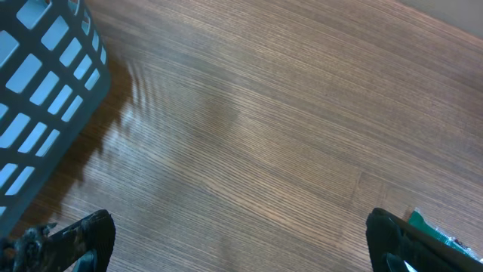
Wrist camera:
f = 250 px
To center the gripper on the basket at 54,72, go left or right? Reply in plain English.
With respect to the fingers, the basket at 54,72 is located on the left.

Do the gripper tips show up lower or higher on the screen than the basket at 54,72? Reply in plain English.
In the photo, the gripper tips appear lower than the basket at 54,72.

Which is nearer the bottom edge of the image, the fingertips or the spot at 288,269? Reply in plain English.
The spot at 288,269 is nearer the bottom of the image than the fingertips.

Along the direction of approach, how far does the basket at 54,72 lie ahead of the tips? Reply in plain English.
The approach-axis offset between the TCP and the basket at 54,72 is 4.6 in.

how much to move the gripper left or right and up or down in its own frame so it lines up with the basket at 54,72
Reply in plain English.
The in-plane displacement from the gripper axis to the basket at 54,72 amounts to 5.6 in to the left and 1.3 in up.

